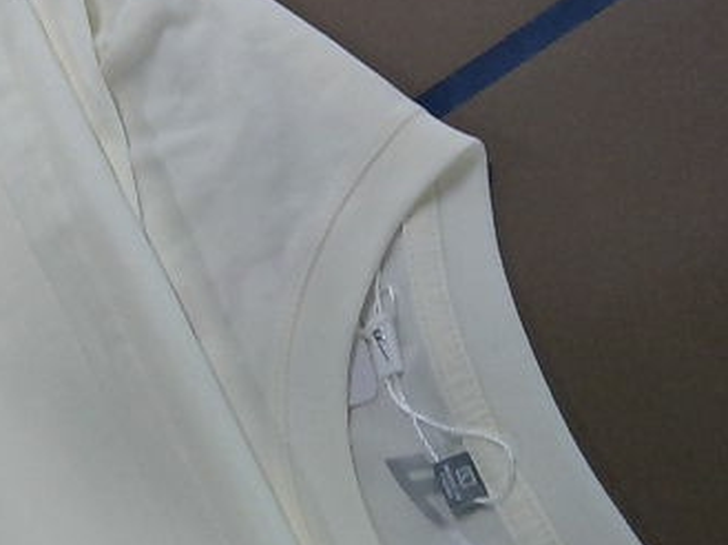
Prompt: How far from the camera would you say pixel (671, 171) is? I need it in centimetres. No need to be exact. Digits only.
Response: 28

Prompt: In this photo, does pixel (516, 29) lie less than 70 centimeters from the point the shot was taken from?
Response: Yes.

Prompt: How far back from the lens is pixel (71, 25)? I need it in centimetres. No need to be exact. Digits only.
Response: 36

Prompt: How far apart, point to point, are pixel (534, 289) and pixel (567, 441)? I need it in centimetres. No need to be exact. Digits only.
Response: 4

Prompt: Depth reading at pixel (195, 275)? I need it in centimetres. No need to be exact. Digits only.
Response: 33

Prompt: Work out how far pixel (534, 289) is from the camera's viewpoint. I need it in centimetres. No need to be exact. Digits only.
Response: 29

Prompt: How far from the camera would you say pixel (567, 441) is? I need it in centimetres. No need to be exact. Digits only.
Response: 28

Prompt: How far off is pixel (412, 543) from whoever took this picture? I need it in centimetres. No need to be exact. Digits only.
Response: 29

